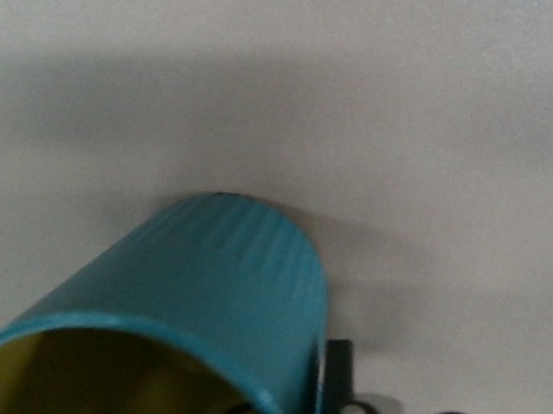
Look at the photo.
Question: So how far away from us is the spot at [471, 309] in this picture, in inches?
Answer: 7.4 inches, roughly.

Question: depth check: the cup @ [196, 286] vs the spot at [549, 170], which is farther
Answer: That would be the spot at [549, 170].

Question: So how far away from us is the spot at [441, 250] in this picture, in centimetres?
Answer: The spot at [441, 250] sits about 18.3 centimetres away.

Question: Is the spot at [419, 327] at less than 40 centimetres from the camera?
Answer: yes

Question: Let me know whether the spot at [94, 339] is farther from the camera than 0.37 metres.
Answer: no

